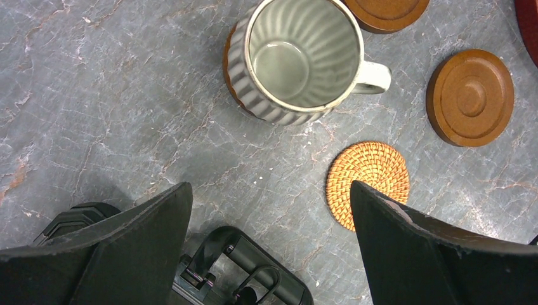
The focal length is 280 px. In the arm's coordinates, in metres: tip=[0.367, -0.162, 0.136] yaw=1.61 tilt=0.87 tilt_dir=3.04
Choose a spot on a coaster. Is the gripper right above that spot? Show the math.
Coaster: pixel (469, 93)
Where the gripper would land: (250, 168)
Error right in the image ≈ 0.250 m
Error up in the image ≈ 0.080 m
Image right, in the arm's axes = (cos(yaw), sin(yaw)) = (cos(1.61), sin(1.61)) = (-0.039, 0.999)
Image up, in the arm's axes = (-sin(yaw), cos(yaw)) = (-0.999, -0.039)
Move = error right × image right + error up × image up = 0.250 × (-0.039, 0.999) + 0.080 × (-0.999, -0.039) = (-0.090, 0.247) m
New position = tip + move = (0.367, -0.162) + (-0.090, 0.247) = (0.277, 0.085) m
Distance to move = √((-0.090)² + 0.247²) = 0.263 m
Lined up (within 0.02 m)? 0.263 ≥ 0.02, so no
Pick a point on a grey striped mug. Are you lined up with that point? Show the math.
Grey striped mug: pixel (295, 65)
Where the gripper would land: (250, 168)
Error right in the image ≈ 0.043 m
Error up in the image ≈ 0.098 m
Image right, in the arm's axes = (cos(yaw), sin(yaw)) = (cos(1.61), sin(1.61)) = (-0.039, 0.999)
Image up, in the arm's axes = (-sin(yaw), cos(yaw)) = (-0.999, -0.039)
Move = error right × image right + error up × image up = 0.043 × (-0.039, 0.999) + 0.098 × (-0.999, -0.039) = (-0.100, 0.039) m
New position = tip + move = (0.367, -0.162) + (-0.100, 0.039) = (0.267, -0.123) m
Distance to move = √((-0.100)² + 0.039²) = 0.107 m
Lined up (within 0.02 m)? 0.107 ≥ 0.02, so no
